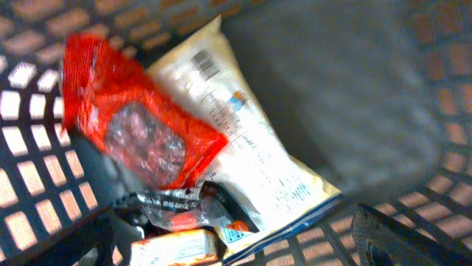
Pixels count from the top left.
Q: Gripper yanks the glossy foil snack pouch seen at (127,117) sideways, camera view: which way does it go, left or right?
(a) left (b) right
A: (b)
Q: Once the picture is rotated 180 degrees, which would have the larger top-origin y pixel value, the glossy foil snack pouch or the packet seen at (279,191)?
(a) the glossy foil snack pouch (b) the packet
A: (a)
Q: Which side of the photo, bottom or top, should a crop start from so that the packet seen at (279,191) disappears before the glossy foil snack pouch?
(a) top (b) bottom
A: (b)
Q: If this photo were mirrored by mistake, on which side of the packet seen at (279,191) would the glossy foil snack pouch appear, right or left?
(a) right (b) left
A: (a)
